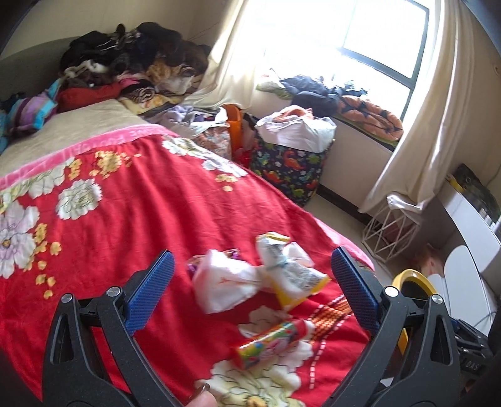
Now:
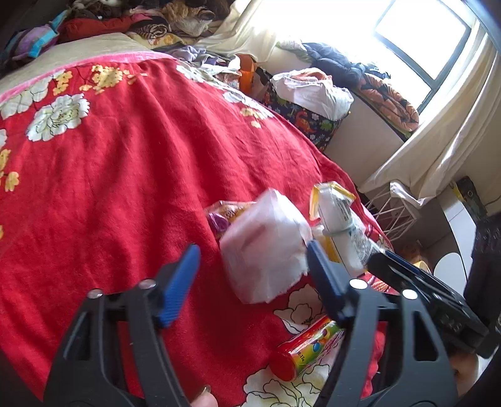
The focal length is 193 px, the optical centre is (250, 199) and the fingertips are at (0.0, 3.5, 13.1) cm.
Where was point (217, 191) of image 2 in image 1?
[195, 249]
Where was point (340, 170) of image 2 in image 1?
[301, 211]
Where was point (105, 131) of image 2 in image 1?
[117, 212]
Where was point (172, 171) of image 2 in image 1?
[163, 239]
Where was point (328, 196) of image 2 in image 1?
[262, 244]
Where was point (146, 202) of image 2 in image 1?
[150, 259]
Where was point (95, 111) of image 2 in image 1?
[106, 195]
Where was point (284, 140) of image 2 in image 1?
[251, 196]
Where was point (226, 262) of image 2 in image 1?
[195, 293]
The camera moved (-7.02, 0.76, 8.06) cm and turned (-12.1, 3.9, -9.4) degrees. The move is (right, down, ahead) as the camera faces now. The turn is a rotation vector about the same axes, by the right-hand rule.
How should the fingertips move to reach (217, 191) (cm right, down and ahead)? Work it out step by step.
In image 1: (195, 249)
Lens distortion: too large to triangulate
Estimated depth ≈ 17.9 cm
Right of the camera = (x - centre x) × depth / focal length = (217 - 250) × 17.9 / 193 = -3.1 cm
Down from the camera = (y - centre y) × depth / focal length = (191 - 199) × 17.9 / 193 = -0.7 cm
From the fingertips = (right, down, depth) - fingertips = (-3.1, -0.7, 17.9) - (0.0, 3.5, 13.1) = (-3.1, -4.2, 4.8) cm
Between the fingers? no
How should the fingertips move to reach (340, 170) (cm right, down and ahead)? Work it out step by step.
In image 1: (301, 211)
Lens distortion: too large to triangulate
Estimated depth ≈ 29.0 cm
Right of the camera ≈ 14.8 cm
Down from the camera ≈ -4.7 cm
From the fingertips = (right, down, depth) - fingertips = (14.8, -4.7, 29.0) - (0.0, 3.5, 13.1) = (14.8, -8.2, 15.9) cm
Between the fingers? no
